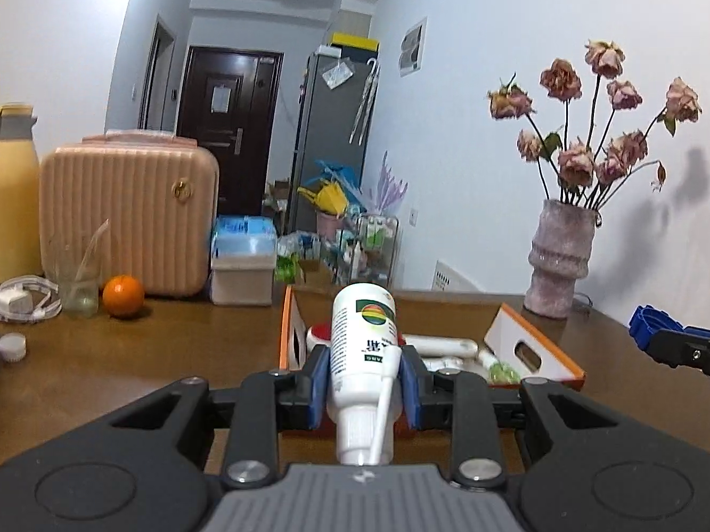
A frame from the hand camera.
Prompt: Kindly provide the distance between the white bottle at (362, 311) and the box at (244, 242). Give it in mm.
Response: My estimate is 465 millimeters.

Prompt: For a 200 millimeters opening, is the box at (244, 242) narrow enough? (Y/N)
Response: Y.

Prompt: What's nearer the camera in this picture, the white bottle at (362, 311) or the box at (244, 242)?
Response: The white bottle.

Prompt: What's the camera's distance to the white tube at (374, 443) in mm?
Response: Roughly 112 millimeters from the viewpoint.

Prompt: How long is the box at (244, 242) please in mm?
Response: About 142 millimeters.

